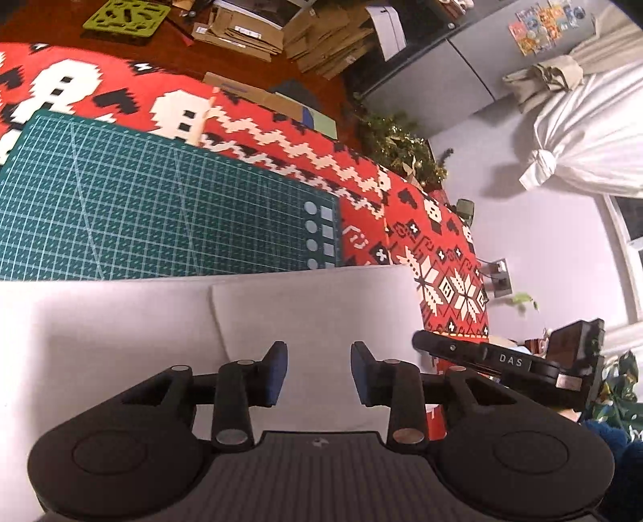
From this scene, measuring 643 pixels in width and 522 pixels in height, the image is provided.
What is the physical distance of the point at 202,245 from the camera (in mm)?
190

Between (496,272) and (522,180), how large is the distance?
460 mm

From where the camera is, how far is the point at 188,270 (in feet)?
0.59

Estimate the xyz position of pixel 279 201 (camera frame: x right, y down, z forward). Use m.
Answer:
(-0.039, -0.067, 0.246)

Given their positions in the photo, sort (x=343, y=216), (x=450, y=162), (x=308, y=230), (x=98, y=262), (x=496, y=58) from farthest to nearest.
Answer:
(x=450, y=162), (x=496, y=58), (x=343, y=216), (x=308, y=230), (x=98, y=262)

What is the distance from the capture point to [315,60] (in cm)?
114.8

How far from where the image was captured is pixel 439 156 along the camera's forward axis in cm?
158.9

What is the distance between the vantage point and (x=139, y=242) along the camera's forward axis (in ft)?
0.51

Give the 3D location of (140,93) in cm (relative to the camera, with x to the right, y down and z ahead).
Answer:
(-14.9, -14.9, 16.7)

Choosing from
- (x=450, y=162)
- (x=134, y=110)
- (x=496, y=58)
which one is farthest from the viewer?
(x=450, y=162)

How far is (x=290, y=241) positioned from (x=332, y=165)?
122 millimetres

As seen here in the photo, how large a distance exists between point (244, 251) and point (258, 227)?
0.03 m

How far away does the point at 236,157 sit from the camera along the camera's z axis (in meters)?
0.23

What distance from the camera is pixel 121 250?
144 mm

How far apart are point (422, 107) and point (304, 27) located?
75.8 centimetres

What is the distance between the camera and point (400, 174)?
4.742 ft

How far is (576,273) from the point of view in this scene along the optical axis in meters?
0.95

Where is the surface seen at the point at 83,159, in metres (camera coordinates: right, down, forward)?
(-0.156, -0.078, 0.131)

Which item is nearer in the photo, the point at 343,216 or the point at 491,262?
the point at 343,216

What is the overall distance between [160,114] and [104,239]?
0.11 meters

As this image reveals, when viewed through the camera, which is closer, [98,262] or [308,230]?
[98,262]

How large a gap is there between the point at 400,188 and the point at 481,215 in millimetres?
1223
